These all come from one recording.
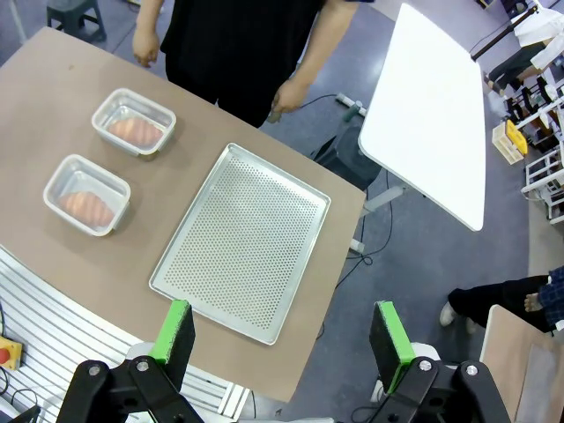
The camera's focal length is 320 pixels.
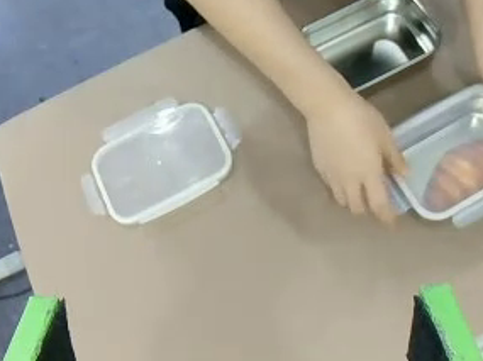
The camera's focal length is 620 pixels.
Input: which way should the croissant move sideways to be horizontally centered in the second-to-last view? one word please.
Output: right
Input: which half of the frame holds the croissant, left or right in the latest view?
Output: right
